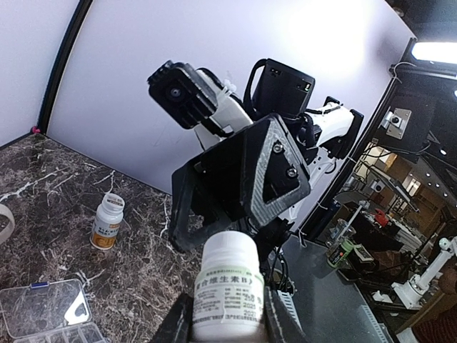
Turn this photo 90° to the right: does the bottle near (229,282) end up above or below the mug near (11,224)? Below.
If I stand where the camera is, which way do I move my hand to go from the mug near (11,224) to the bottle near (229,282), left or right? Right.
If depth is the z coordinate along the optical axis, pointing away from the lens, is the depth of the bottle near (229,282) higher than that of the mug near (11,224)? No.
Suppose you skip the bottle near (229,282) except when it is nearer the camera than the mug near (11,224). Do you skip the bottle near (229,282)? No.
